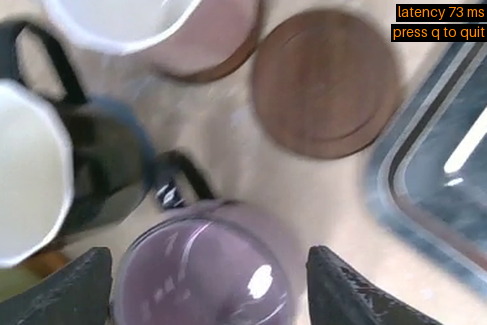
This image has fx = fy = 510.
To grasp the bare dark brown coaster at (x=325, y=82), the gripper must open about 9 centimetres.
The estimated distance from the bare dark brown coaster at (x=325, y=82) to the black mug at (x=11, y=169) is 18 centimetres.
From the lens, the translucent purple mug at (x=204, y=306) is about 30 centimetres away.
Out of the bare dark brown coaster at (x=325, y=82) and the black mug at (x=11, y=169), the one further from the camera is the bare dark brown coaster.
